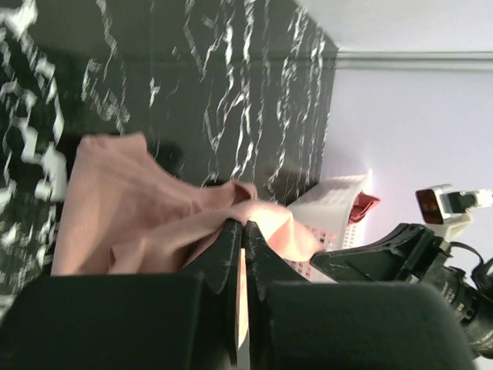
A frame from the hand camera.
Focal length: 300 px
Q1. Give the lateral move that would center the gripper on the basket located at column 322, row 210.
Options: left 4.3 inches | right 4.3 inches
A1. right 4.3 inches

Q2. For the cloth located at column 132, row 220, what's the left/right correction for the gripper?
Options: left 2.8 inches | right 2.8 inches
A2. left 2.8 inches

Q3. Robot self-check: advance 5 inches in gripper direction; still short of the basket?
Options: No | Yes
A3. Yes

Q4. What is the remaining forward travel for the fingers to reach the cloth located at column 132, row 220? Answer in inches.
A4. 1.0 inches

